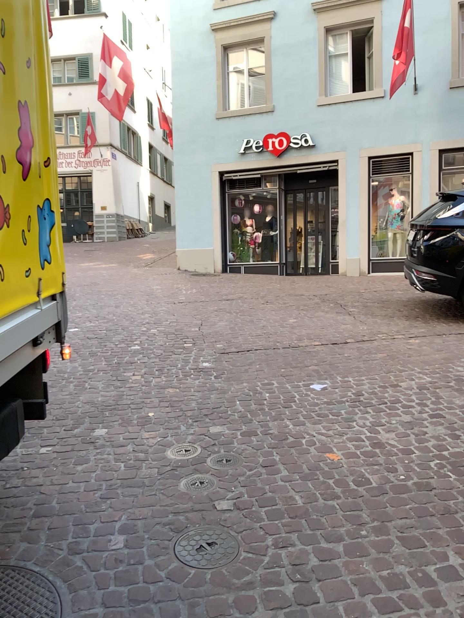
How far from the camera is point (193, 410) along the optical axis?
12.2 feet

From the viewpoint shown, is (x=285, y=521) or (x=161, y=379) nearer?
(x=285, y=521)

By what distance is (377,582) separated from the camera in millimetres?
1933

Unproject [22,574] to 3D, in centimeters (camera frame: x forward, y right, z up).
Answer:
(201, -82, -104)

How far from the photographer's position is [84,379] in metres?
4.42

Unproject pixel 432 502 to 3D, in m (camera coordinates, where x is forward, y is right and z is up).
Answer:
(2.47, 0.95, -0.93)

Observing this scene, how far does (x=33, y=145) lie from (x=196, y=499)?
1.81m

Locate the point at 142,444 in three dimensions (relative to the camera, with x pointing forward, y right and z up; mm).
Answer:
(3160, -552, -838)

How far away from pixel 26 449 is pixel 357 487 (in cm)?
193

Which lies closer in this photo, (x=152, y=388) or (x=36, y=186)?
(x=36, y=186)

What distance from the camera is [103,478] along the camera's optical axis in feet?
8.99

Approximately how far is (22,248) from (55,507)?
4.08ft

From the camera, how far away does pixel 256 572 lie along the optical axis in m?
2.01

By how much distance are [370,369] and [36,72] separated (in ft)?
11.2

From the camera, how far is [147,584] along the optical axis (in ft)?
6.37

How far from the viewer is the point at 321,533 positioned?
223cm

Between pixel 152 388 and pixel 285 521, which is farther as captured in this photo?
pixel 152 388

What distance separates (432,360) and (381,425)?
5.24 feet

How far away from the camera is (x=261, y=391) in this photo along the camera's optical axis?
13.5 ft

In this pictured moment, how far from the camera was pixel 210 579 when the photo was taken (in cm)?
197

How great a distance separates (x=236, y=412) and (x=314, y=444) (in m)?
0.73
